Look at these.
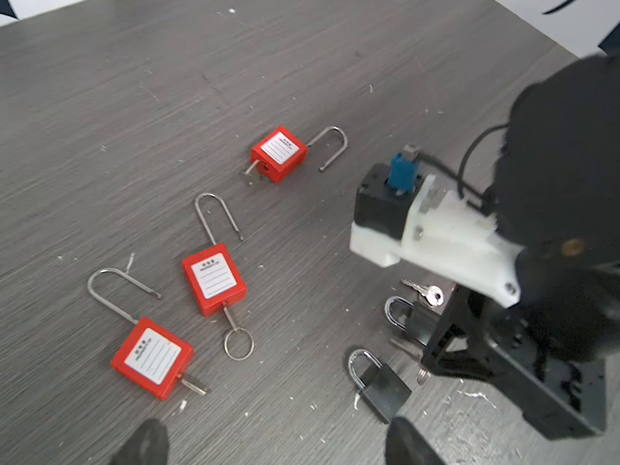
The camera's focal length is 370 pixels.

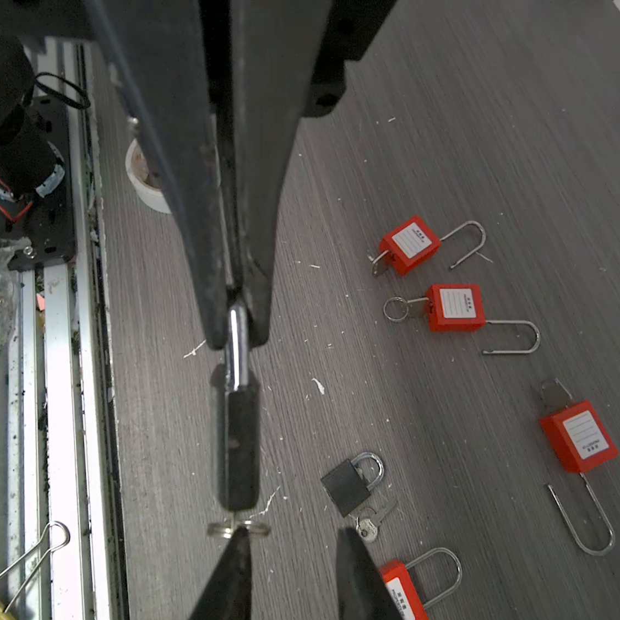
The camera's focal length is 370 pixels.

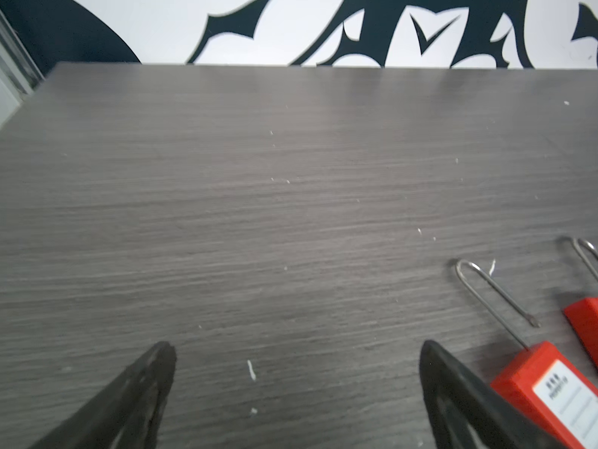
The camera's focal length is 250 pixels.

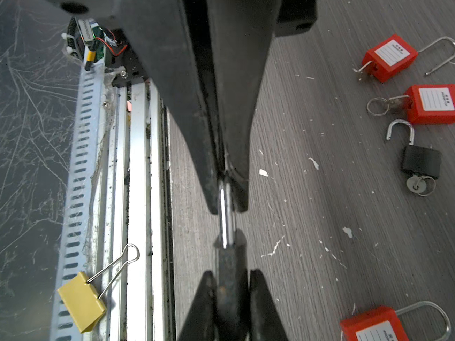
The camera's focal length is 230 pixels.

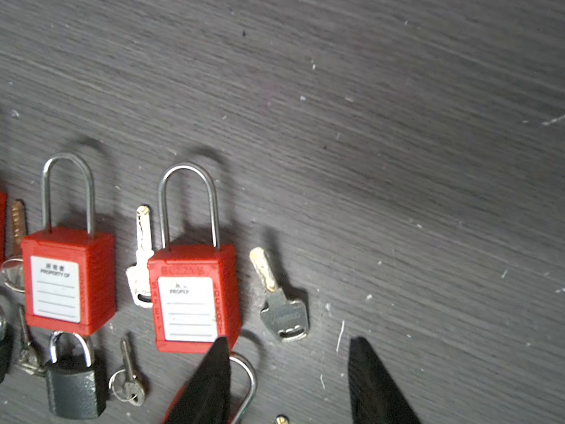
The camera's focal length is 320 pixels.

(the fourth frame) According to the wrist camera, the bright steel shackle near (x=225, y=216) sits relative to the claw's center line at 27 mm up.
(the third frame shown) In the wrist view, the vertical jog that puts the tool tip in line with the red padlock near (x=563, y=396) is 49 mm down.
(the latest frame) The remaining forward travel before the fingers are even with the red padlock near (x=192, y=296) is 50 mm.
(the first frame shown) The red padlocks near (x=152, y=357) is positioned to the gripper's left.
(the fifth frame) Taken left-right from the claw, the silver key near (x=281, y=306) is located 4 mm to the left.
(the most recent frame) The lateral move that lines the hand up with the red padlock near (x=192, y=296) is 46 mm to the left.
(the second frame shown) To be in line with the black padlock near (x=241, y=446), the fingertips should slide 12 mm to the left.
